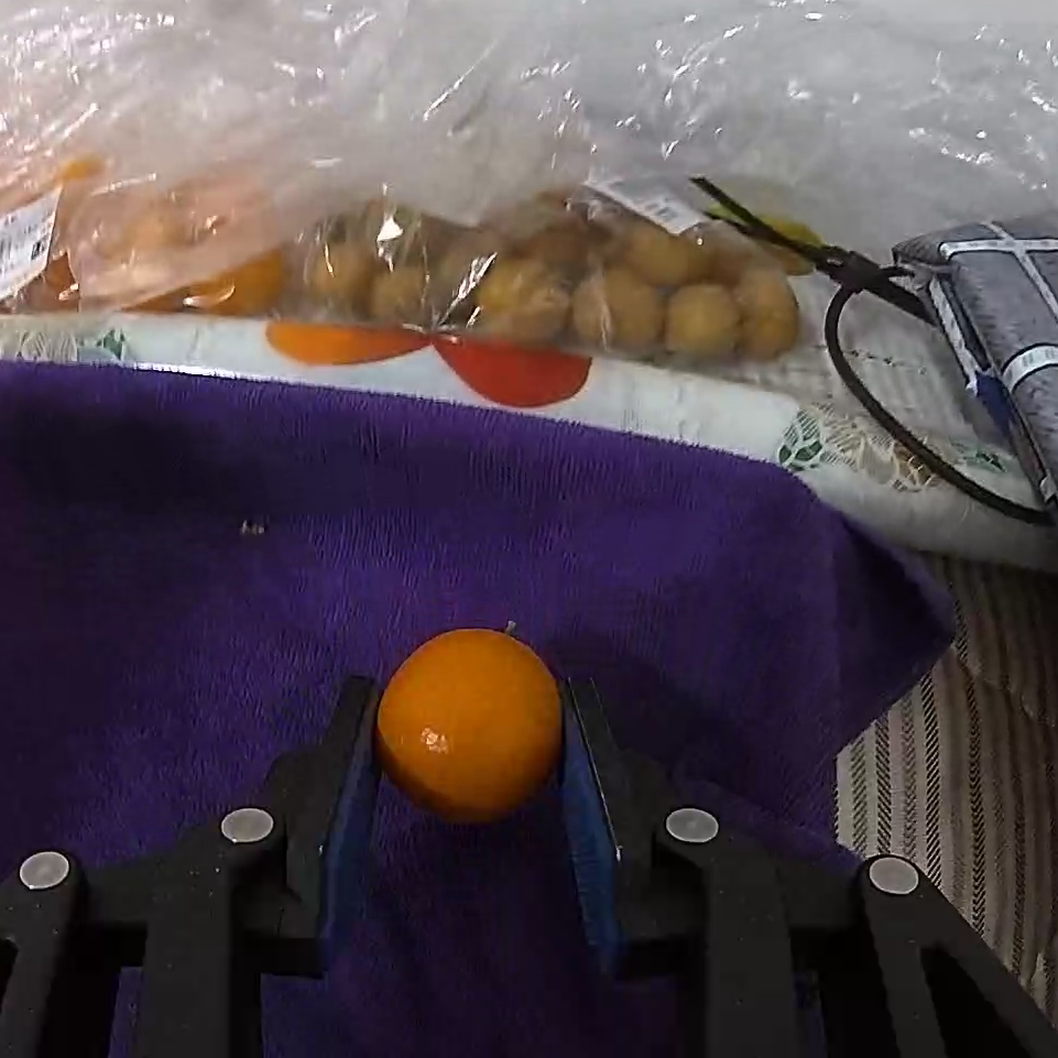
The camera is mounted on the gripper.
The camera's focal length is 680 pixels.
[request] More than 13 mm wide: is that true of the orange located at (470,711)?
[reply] Yes
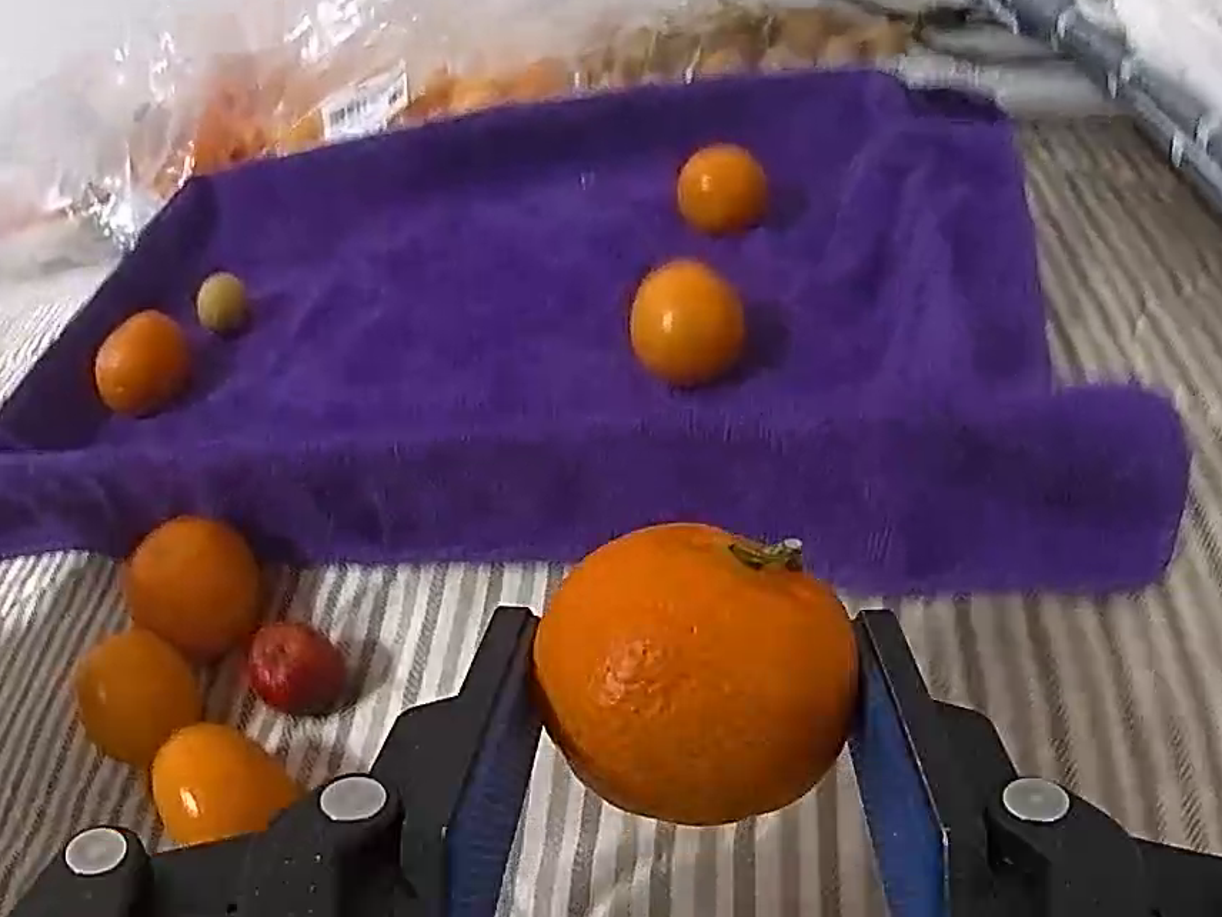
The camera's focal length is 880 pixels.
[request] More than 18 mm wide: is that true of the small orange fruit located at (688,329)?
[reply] Yes
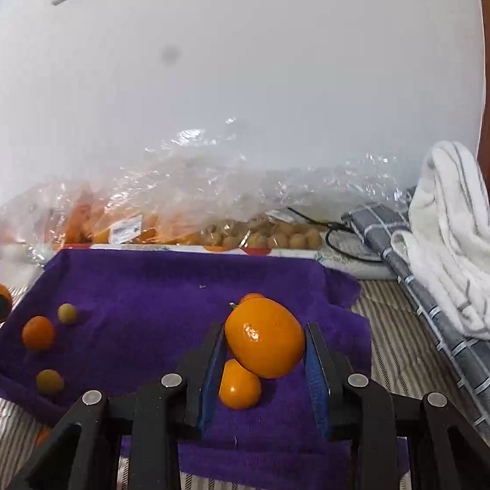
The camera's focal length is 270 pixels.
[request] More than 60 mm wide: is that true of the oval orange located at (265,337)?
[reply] No
